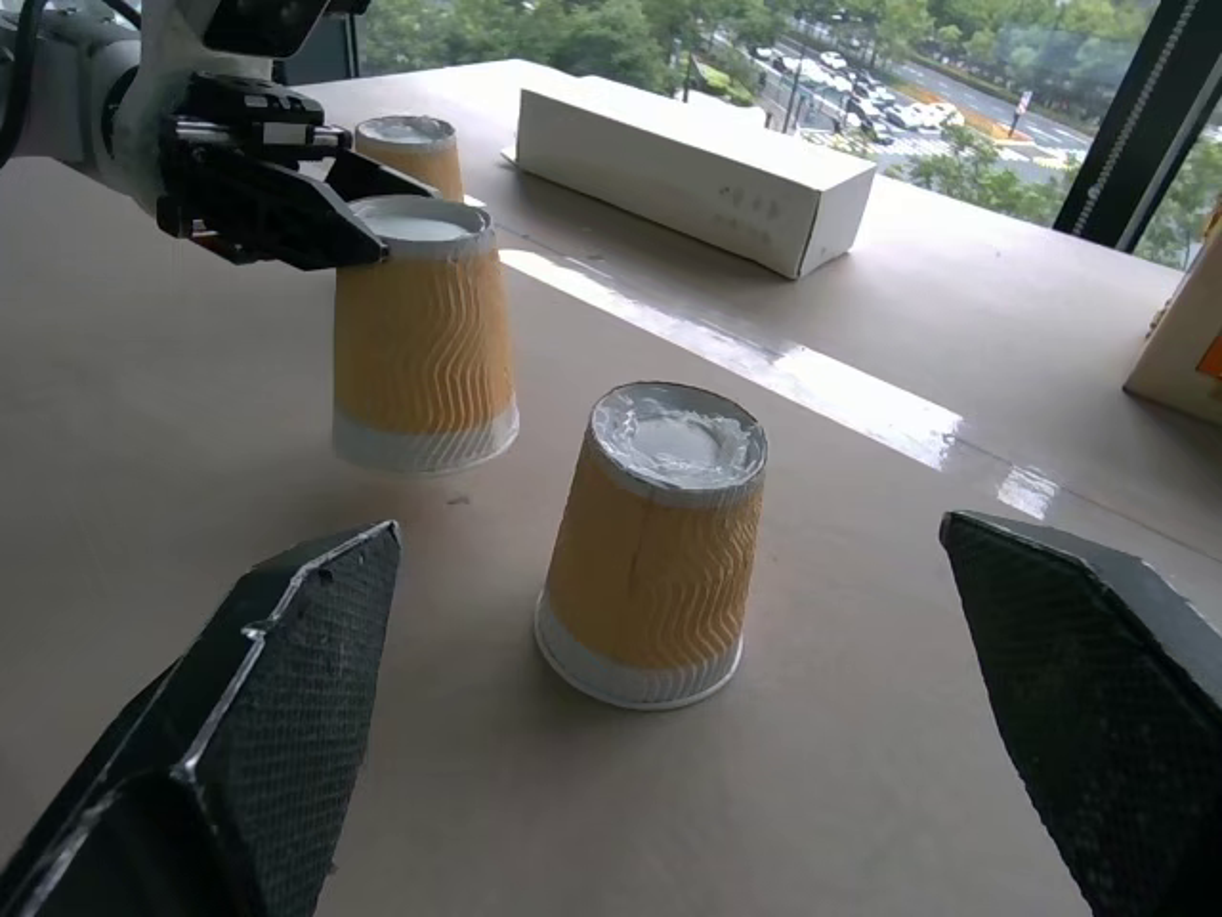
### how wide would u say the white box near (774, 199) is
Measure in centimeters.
8.5 centimeters

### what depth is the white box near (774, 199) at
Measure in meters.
0.501 meters

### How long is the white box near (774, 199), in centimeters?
28.0 centimeters

